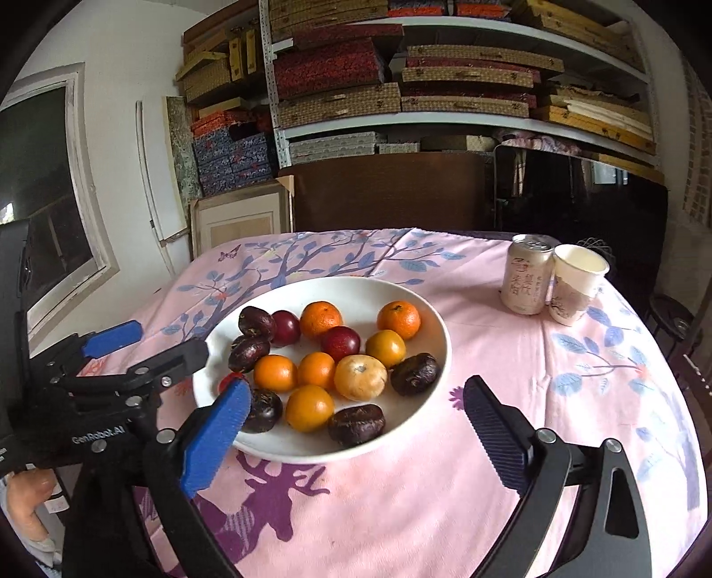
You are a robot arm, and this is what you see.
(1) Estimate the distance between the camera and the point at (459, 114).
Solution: About 84.3 centimetres.
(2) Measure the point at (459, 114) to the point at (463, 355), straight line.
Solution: About 102.9 centimetres.
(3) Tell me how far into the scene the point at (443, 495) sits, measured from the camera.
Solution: About 15.3 centimetres.
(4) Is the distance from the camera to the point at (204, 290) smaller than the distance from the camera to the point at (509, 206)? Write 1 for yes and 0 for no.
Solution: 1
